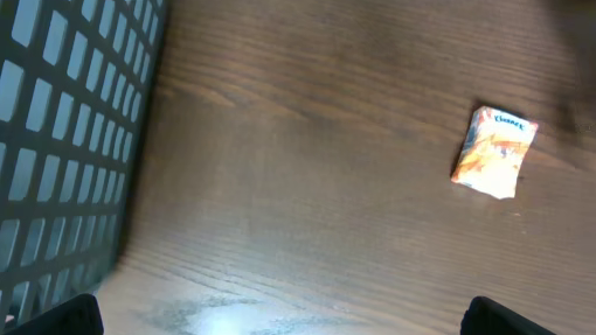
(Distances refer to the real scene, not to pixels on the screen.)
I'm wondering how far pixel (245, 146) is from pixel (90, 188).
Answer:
Around 6.1 inches
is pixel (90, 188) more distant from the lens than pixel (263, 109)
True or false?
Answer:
False
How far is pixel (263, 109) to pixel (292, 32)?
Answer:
Around 3.4 inches
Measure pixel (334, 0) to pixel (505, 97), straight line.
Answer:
Around 7.7 inches
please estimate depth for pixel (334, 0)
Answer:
Around 15.7 inches
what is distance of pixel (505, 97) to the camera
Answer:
Around 15.3 inches
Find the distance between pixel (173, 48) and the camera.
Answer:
Around 15.4 inches
